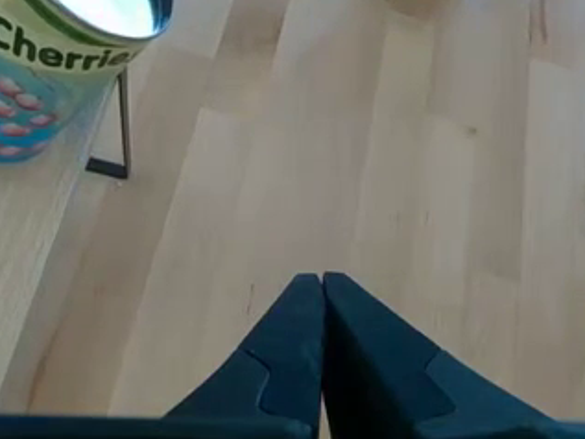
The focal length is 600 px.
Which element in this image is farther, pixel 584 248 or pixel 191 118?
pixel 584 248

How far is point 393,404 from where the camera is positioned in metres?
0.065

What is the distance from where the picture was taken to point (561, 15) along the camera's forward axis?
610mm

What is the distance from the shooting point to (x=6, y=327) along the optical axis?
0.255 metres

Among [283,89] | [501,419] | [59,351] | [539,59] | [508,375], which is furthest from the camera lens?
[539,59]

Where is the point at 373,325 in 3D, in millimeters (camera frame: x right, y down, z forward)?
(11, 14, 83)

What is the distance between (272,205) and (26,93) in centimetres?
25.9

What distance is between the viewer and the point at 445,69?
55.0 centimetres

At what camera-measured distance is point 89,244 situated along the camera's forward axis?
0.420 metres

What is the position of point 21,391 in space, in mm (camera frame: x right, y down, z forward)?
(-175, 111, 378)

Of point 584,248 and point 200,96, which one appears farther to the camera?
point 584,248

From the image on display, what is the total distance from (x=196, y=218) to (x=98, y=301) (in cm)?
9.2

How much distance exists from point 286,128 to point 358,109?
0.068 meters

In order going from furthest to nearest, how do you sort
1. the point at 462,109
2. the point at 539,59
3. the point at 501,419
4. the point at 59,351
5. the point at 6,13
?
the point at 539,59
the point at 462,109
the point at 59,351
the point at 6,13
the point at 501,419

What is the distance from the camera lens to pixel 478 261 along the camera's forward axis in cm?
49.0

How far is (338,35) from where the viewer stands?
53.4 cm

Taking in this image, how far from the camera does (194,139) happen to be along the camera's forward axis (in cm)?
46.7

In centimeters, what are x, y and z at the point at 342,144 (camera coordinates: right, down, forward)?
(4.0, -6.2, 49.7)

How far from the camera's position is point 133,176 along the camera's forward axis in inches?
17.52

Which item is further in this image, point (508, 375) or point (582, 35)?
point (582, 35)

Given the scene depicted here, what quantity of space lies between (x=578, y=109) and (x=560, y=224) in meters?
0.125

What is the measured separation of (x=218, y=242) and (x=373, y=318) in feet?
1.191

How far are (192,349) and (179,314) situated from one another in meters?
0.026
